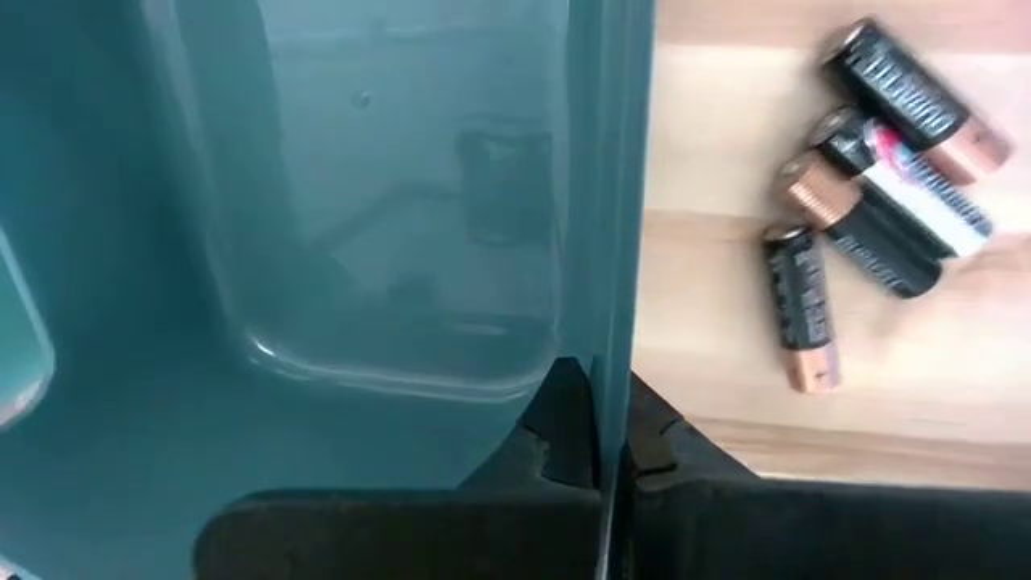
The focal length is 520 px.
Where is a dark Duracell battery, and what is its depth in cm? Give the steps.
Position in the image: (817, 190)
Edges: (789, 162), (927, 291)
Size in pixels = √((927 - 789)² + (291 - 162)²) = 189 px
Actual size ≈ 5.0 cm
Distance = focal length · actual size / size in pixels = 520 · 5.0 / 189 = 13.8 cm
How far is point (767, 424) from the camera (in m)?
0.171
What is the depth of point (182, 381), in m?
0.169
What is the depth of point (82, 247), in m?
0.145
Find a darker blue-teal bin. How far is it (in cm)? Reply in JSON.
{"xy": [319, 179], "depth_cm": 16.0}
